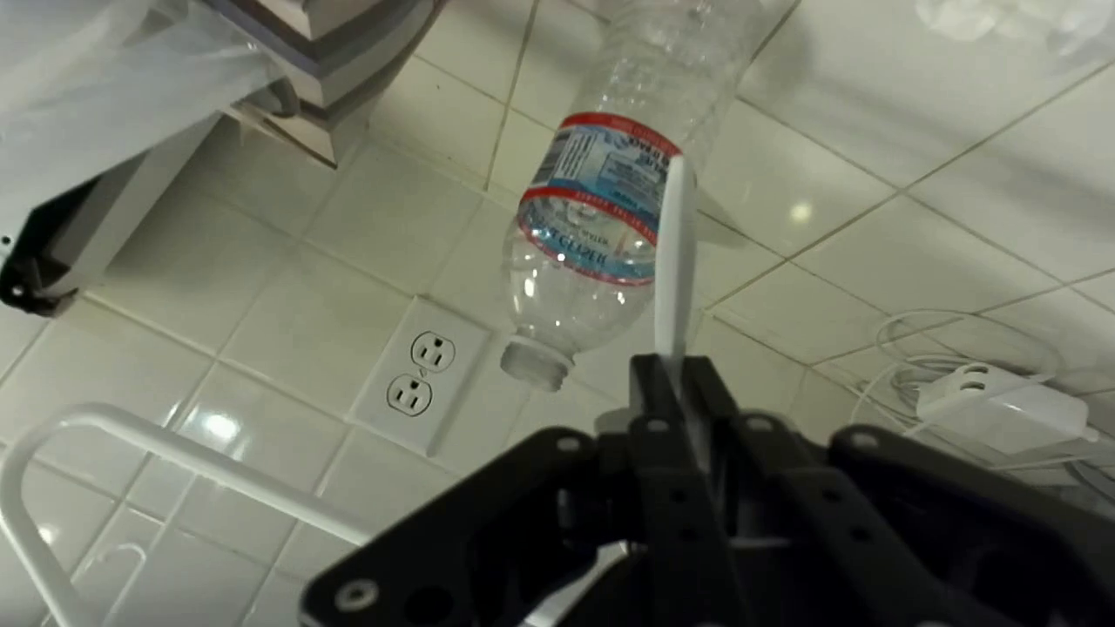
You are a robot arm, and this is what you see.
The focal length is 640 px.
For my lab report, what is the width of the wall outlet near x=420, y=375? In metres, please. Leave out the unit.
0.068
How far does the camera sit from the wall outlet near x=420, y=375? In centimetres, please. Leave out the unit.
50.1
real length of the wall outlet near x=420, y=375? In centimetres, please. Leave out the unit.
11.0
